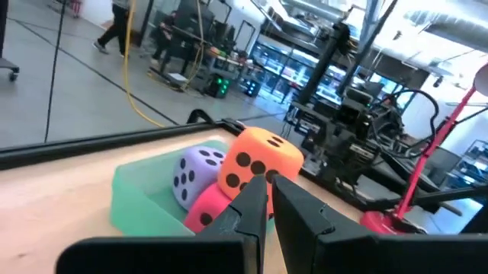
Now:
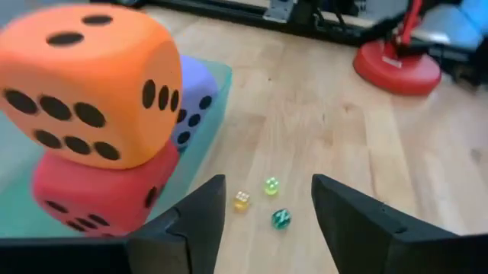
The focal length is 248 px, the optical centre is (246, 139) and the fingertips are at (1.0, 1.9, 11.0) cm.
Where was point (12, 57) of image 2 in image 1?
[254, 139]
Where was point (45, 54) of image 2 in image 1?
[269, 145]
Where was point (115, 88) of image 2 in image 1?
[291, 169]
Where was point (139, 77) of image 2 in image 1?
[296, 168]
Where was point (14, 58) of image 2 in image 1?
[254, 140]
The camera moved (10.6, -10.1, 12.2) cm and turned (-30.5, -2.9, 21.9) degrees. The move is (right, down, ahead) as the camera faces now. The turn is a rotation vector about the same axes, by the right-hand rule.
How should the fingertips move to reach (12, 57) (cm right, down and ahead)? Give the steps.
Match in image 1: (254, 139)
Lens distortion: small
Without the rotation = (254, 139) rotated by (30.5, 2.9, -21.9) degrees = (240, -10)
Parallax in x = 240 - 12 = 228 px
Pixels from centre = 240 - 246 = -6 px
Depth = (focal length × move right - pixels from centre × move ahead) / parallax = (248 × 10.6 - (-6) × 12.2) / 228 = (2628.8 - (-73.2)) / 228 = 2702 / 228 = 11.9 cm
Right of the camera = (x - centre x) × depth / focal length = (12 - 246) × 11.9 / 248 = -11.2 cm
Down from the camera = (y - centre y) × depth / focal length = (57 - 139) × 11.9 / 248 = -3.9 cm
Offset = (right, down, depth) - fingertips = (-11.2, -3.9, 11.9) - (1.0, 1.9, 11.0) = (-12.2, -5.8, 0.9) cm
Between the fingers? no
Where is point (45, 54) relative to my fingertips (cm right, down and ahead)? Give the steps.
Match in image 1: (269, 145)
Lens distortion: small
Without the rotation = (269, 145) rotated by (30.5, 2.9, -21.9) degrees = (259, -10)
Parallax in x = 259 - 45 = 214 px
Pixels from centre = 259 - 246 = 13 px
Depth = (focal length × move right - pixels from centre × move ahead) / parallax = (248 × 10.6 - 13 × 12.2) / 214 = (2628.8 - 158.6) / 214 = 2470.2 / 214 = 11.5 cm
Right of the camera = (x - centre x) × depth / focal length = (45 - 246) × 11.5 / 248 = -9.3 cm
Down from the camera = (y - centre y) × depth / focal length = (54 - 139) × 11.5 / 248 = -3.9 cm
Offset = (right, down, depth) - fingertips = (-9.3, -3.9, 11.5) - (1.0, 1.9, 11.0) = (-10.3, -5.8, 0.5) cm
Between the fingers? no
